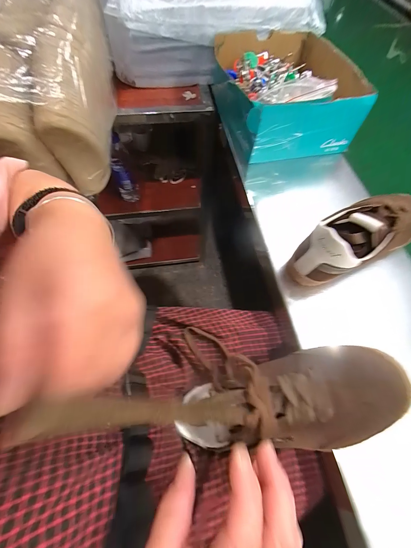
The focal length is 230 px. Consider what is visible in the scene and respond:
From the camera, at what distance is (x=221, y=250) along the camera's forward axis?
118.9 cm

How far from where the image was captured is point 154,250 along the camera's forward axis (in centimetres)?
126.4

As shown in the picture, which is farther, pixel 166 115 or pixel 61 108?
pixel 166 115

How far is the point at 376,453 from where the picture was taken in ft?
2.555

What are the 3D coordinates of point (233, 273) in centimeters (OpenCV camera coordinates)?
(14.4, -0.1, 120.6)

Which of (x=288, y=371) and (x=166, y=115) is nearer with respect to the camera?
(x=288, y=371)

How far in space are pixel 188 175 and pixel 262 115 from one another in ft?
1.850

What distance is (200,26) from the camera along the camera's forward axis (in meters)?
0.491

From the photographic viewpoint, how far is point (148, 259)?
3.626ft

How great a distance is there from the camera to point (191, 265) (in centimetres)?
120.3

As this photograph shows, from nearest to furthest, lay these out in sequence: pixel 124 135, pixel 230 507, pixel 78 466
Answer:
pixel 230 507, pixel 78 466, pixel 124 135

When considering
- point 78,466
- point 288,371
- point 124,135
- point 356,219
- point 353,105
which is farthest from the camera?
point 124,135

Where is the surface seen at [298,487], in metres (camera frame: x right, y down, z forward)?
(0.113, 0.260, 0.283)

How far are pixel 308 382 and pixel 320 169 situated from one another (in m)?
0.482

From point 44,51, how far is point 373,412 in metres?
0.632

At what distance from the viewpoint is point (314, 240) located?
0.304 metres

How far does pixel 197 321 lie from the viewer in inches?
14.00

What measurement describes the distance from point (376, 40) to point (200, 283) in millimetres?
1388

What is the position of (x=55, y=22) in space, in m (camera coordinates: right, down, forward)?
(-0.244, -0.409, 0.379)

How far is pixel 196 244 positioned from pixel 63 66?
89.2 centimetres

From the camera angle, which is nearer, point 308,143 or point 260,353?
point 260,353

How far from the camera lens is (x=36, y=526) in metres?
0.139

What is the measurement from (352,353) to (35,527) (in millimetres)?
280
